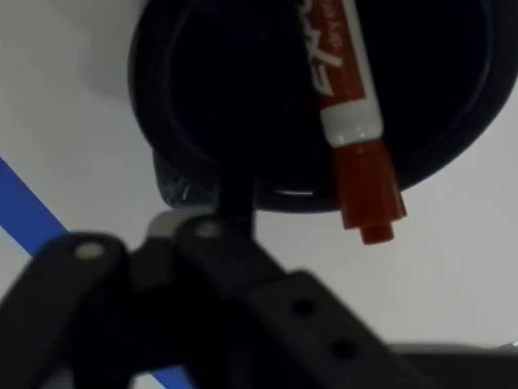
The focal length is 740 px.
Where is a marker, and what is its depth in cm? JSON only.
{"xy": [337, 26], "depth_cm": 20.3}
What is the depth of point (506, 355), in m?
0.095
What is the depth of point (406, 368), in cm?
8.1
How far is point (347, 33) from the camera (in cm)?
20.3
